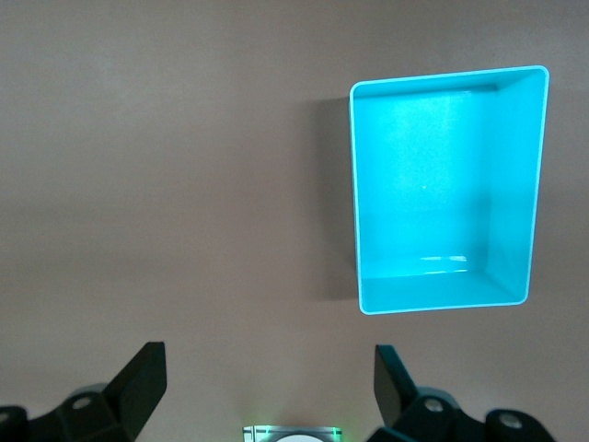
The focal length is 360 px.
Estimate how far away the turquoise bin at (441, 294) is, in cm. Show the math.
Physical size ≈ 25.2 cm
Opposite edges: (354, 195), (538, 186)
Apparent size = √((538 − 354)² + (195 − 186)²) = 184 px
Depth = focal length × physical size / apparent size = 360 × 25.2 / 184 = 49.3 cm
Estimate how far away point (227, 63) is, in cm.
52.6
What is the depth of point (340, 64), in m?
0.523
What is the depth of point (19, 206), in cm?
59.5
